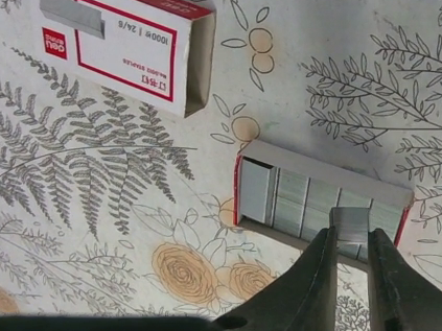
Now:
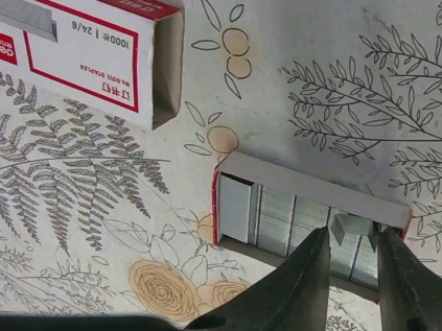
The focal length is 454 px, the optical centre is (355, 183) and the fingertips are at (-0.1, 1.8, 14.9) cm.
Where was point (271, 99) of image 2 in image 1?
[290, 91]
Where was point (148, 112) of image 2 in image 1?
[182, 101]
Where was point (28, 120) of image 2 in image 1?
[69, 112]
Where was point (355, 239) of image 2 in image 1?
[364, 220]
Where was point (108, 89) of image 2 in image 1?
[146, 81]
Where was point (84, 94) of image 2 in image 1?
[124, 85]
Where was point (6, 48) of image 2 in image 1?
[58, 44]
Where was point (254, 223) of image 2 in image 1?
[271, 206]
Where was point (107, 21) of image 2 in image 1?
[149, 20]
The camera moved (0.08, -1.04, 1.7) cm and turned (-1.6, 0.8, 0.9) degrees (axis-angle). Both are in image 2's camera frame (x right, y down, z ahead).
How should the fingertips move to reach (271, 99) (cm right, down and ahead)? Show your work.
Same point in image 1: (290, 91)
Lens distortion: small
Corrected for the turn = (290, 91) rotated by (1.6, -0.8, -0.9) degrees = (282, 79)
Shift in y = 79 - 99 = -20 px
Pixels from centre = 79 - 183 = -104 px
Depth = (focal length · move down - pixels from centre · move ahead) / shift = (454 · (-1.04) - (-104) · 1.7) / (-20) = (-472.16 - (-176.8)) / (-20) = -295.36 / (-20) = 14.8 cm
Right of the camera = (x - centre x) · depth / focal length = (271 - 355) · 14.8 / 454 = -2.7 cm
Down from the camera = (y - centre y) · depth / focal length = (99 - 183) · 14.8 / 454 = -2.7 cm
From the fingertips = (right, down, depth) - fingertips = (-2.7, -2.7, 14.8) - (-0.1, 1.8, 14.9) = (-2.6, -4.5, -0.1) cm
Between the fingers? no
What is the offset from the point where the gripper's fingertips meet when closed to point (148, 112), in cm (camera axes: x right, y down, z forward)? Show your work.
Same point in image 1: (182, 101)
Lens distortion: small
Corrected for the turn = (182, 101) rotated by (1.6, -0.8, -0.9) degrees = (172, 90)
Shift in x = 172 - 148 = 24 px
Pixels from centre = 172 - 355 = -183 px
Depth = (focal length · move right - pixels from centre · move ahead) / shift = (454 · 0.08 - (-183) · 1.7) / 24 = (36.32 - (-311.1)) / 24 = 347.42 / 24 = 14.5 cm
Right of the camera = (x - centre x) · depth / focal length = (148 - 355) · 14.5 / 454 = -6.6 cm
Down from the camera = (y - centre y) · depth / focal length = (112 - 183) · 14.5 / 454 = -2.3 cm
From the fingertips = (right, down, depth) - fingertips = (-6.6, -2.3, 14.5) - (-0.1, 1.8, 14.9) = (-6.5, -4.1, -0.4) cm
Between the fingers? no
